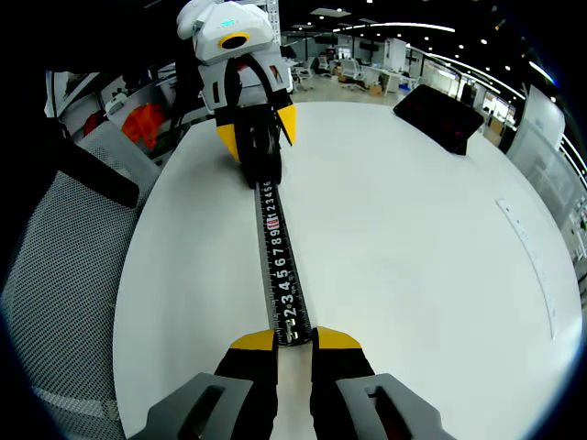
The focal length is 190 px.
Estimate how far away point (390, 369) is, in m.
0.102
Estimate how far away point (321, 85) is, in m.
3.021
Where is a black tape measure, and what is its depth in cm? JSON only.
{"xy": [292, 327], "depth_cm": 11.4}
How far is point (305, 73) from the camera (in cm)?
351.8
